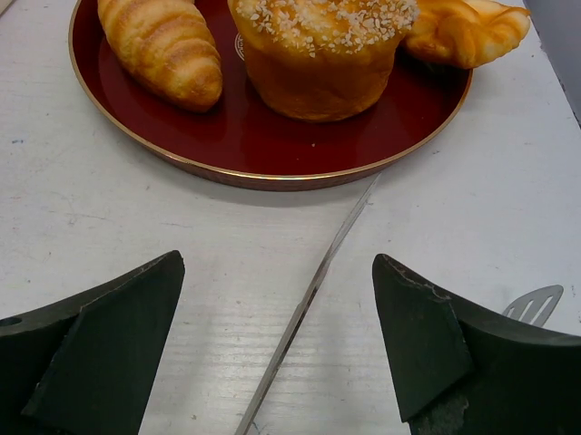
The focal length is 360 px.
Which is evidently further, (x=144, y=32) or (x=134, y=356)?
(x=144, y=32)

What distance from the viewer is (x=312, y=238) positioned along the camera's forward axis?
8.48 inches

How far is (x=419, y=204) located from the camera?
233 millimetres

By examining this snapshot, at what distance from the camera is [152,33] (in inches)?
8.93

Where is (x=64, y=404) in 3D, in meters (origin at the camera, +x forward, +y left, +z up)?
(0.075, 0.048, -0.039)

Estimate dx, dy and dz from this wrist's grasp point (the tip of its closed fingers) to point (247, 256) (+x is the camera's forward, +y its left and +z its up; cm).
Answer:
(5.7, 1.9, -0.3)

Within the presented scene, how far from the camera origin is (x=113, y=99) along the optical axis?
0.812ft

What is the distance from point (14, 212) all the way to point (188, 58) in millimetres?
142

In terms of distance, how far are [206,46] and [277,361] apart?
0.675 feet

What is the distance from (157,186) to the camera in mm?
225

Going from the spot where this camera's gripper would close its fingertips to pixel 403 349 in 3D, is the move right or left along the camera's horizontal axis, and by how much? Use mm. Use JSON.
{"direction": "right", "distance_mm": 42}

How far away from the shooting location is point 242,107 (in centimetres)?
25.6

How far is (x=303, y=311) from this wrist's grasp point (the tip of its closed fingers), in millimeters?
57

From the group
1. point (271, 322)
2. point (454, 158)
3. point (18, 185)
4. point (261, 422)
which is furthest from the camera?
point (454, 158)

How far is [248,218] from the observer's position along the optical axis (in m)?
0.218

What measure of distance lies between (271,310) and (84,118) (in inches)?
7.40

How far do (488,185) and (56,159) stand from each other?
290mm

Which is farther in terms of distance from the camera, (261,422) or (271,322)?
(271,322)

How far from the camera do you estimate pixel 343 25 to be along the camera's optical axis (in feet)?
0.597

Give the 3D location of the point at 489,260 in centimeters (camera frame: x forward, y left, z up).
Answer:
(21.7, -12.2, -2.3)

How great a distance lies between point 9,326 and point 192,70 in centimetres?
19.4

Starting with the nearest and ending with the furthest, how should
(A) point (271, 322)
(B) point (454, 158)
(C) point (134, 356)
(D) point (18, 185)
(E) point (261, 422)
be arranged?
(C) point (134, 356), (E) point (261, 422), (A) point (271, 322), (D) point (18, 185), (B) point (454, 158)

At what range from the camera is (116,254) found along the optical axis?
0.202 m

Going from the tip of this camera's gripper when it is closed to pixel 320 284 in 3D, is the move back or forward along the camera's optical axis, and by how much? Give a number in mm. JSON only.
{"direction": "forward", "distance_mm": 53}

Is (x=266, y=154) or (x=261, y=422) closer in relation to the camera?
(x=261, y=422)

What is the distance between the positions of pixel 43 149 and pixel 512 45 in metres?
0.322

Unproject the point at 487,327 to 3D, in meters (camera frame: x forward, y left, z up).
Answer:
(0.075, -0.042, -0.022)
